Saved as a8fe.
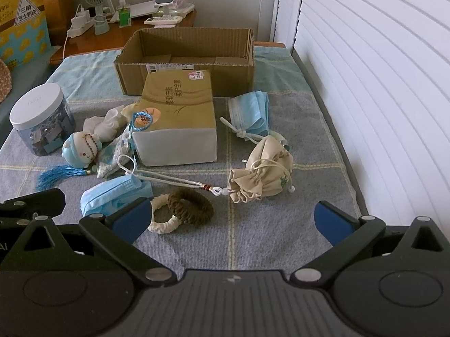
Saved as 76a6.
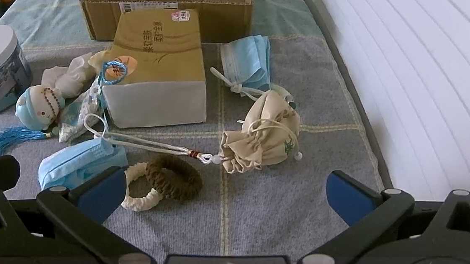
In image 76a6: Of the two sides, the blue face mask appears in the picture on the left.
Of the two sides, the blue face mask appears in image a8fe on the left.
